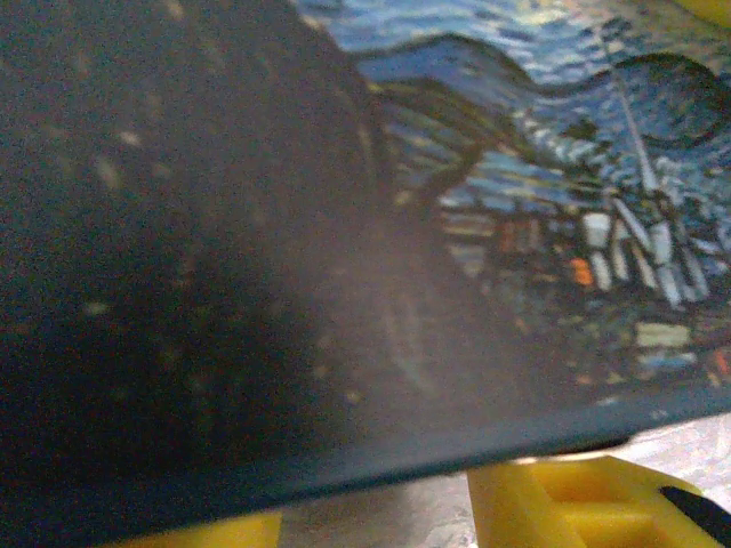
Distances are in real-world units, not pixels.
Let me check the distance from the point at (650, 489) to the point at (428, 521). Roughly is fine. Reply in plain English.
It comes to 6 centimetres.
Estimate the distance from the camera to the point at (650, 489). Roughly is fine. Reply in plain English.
The point at (650, 489) sits about 6 centimetres away.
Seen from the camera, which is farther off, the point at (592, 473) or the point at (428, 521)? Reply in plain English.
Looks like the point at (428, 521).
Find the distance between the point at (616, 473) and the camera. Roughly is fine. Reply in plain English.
Around 7 centimetres.
